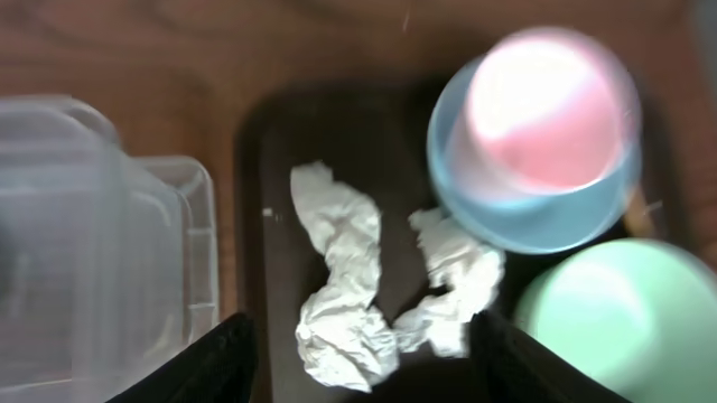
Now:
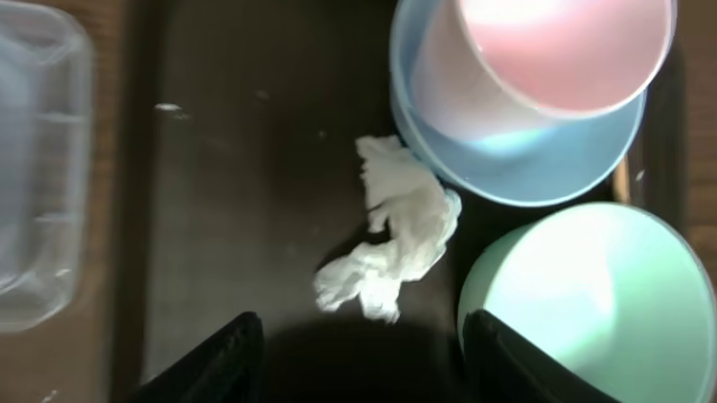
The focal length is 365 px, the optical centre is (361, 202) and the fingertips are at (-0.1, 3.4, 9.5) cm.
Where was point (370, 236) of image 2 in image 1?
[432, 291]
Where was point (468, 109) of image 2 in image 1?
[490, 187]
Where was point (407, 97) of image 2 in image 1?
[444, 178]
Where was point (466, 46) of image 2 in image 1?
[476, 153]
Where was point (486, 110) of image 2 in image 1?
[502, 188]
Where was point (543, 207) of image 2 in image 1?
[561, 252]
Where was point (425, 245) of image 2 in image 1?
[476, 292]
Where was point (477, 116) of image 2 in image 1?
[497, 191]
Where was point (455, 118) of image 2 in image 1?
[482, 192]
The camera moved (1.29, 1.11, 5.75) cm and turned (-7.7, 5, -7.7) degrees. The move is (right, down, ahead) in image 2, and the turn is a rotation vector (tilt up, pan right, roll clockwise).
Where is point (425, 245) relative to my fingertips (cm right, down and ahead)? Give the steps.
Same point in image 1: (476, 292)
Lens distortion: small
Corrected for the turn = (476, 292) rotated by (7.7, -5, 7.7) degrees = (430, 252)
Disparity in y = 252 - 245 = 7 px, too small to triangulate
Depth by eye ≈ 15.3 cm
Right of the camera = (x - centre x) · depth / focal length = (425 - 361) · 15.3 / 365 = 2.7 cm
Down from the camera = (y - centre y) · depth / focal length = (245 - 202) · 15.3 / 365 = 1.8 cm
Offset = (right, down, depth) - fingertips = (2.7, 1.8, 15.3) - (-0.1, 3.4, 9.5) = (2.8, -1.6, 5.8) cm
Between the fingers? no
